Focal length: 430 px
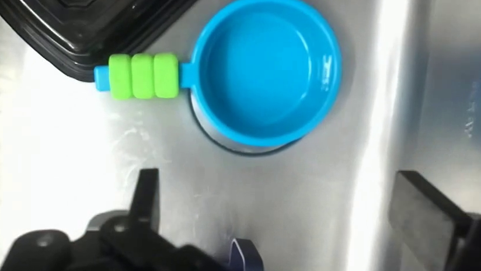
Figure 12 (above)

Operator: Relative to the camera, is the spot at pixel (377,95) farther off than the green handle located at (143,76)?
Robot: Yes.
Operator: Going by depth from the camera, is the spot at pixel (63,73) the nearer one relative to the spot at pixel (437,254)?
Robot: No.
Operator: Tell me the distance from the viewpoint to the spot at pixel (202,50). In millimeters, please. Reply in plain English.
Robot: Depth: 322 millimetres.
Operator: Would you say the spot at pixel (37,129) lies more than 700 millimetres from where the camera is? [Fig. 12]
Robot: No.
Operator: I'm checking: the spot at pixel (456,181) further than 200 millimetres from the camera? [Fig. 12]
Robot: Yes.
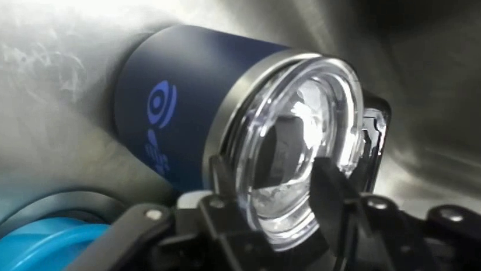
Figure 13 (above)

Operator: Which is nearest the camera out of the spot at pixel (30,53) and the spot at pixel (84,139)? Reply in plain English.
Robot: Going with the spot at pixel (30,53).
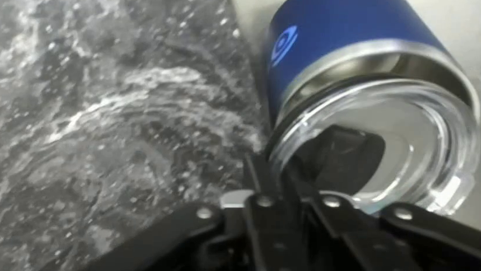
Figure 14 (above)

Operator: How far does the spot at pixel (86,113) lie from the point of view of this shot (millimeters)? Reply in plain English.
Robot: Its depth is about 190 millimetres.
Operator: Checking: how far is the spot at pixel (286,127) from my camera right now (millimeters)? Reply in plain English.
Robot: Approximately 163 millimetres.
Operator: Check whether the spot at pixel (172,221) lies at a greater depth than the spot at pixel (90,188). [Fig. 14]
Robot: No.
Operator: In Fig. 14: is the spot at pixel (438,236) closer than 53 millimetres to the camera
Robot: No.
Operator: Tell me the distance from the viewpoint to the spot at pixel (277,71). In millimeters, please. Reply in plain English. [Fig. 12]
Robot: Estimated at 371 millimetres.
